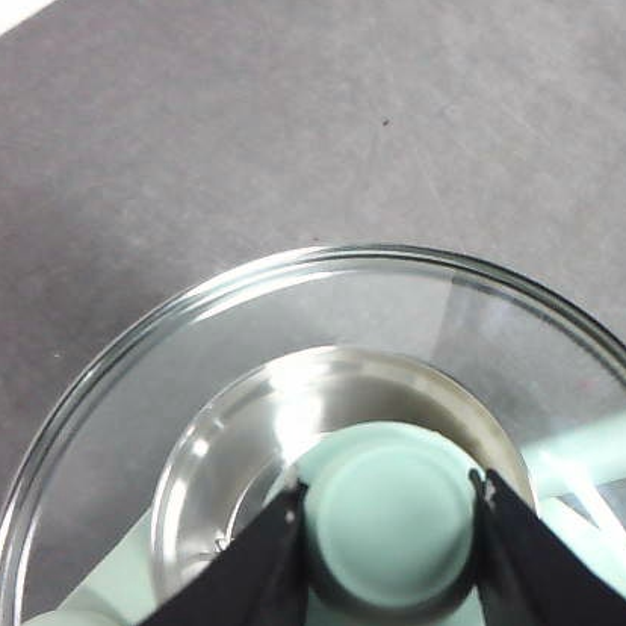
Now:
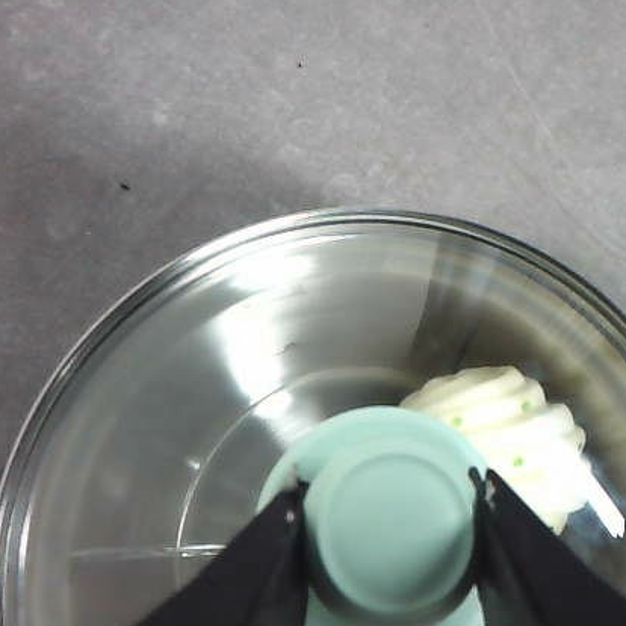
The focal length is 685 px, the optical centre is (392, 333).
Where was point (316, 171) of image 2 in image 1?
[323, 308]
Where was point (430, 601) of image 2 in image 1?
moved
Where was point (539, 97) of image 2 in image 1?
hidden
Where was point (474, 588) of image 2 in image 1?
moved
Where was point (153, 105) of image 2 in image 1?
[214, 262]
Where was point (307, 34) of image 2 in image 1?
[321, 218]
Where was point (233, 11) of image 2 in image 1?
[272, 202]
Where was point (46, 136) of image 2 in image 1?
[140, 280]
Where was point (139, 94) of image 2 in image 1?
[206, 254]
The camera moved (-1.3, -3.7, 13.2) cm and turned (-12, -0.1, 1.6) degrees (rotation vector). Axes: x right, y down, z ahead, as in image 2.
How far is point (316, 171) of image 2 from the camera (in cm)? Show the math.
Match in image 1: (323, 308)
Lens distortion: small
With the camera's turn undone = (323, 308) rotated by (12, 0.1, -1.6) degrees = (319, 163)
Disparity in y = 163 - 171 = -8 px, too small to triangulate
Estimated depth ~ 32.9 cm
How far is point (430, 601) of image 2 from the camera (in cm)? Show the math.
Match in image 1: it moved, so can't triangulate
Estimated depth ~ 10.4 cm
